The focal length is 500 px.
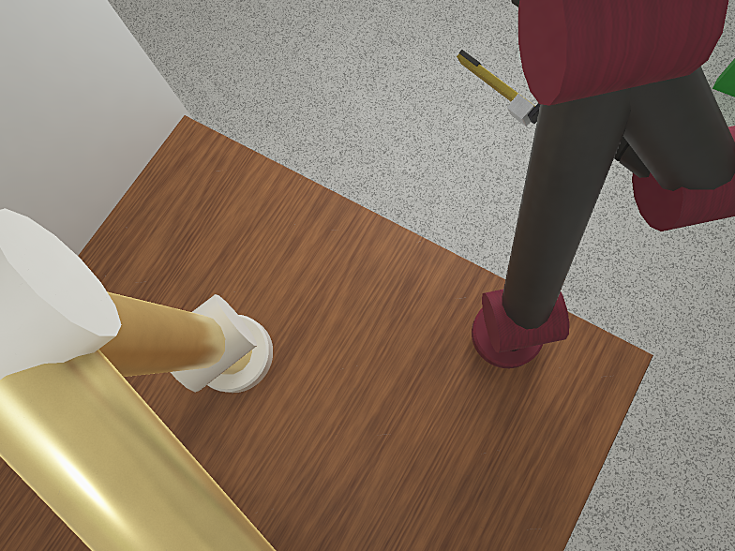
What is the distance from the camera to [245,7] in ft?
7.003

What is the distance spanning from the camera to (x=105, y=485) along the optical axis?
0.963ft

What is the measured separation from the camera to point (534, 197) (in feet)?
1.516

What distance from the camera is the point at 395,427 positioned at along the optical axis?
0.832 metres

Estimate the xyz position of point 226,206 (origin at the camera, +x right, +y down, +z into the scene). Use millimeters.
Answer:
(-275, -134, 980)

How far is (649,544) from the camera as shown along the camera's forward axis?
143.1cm

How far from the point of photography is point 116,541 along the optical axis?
0.297 meters

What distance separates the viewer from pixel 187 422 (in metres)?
0.867

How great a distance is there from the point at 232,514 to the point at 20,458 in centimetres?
13.4

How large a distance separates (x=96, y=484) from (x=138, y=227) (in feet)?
2.566

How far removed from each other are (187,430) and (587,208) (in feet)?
2.382

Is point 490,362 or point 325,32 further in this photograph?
point 325,32

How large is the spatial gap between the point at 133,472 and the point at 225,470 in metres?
0.582

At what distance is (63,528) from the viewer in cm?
83.4

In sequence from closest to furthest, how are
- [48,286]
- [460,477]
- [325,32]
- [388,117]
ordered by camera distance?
1. [48,286]
2. [460,477]
3. [388,117]
4. [325,32]

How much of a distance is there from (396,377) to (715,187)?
21.32 inches

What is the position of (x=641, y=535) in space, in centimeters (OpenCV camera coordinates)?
(78.1, 74.1, 144.0)

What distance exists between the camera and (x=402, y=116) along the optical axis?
75.17 inches

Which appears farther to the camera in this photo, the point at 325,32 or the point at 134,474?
the point at 325,32

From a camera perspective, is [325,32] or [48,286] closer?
[48,286]

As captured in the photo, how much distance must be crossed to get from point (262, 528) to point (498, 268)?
3.827ft

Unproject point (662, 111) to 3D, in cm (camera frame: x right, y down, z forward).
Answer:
(21.2, -11.9, 36.4)

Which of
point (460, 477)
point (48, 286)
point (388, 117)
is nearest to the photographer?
point (48, 286)
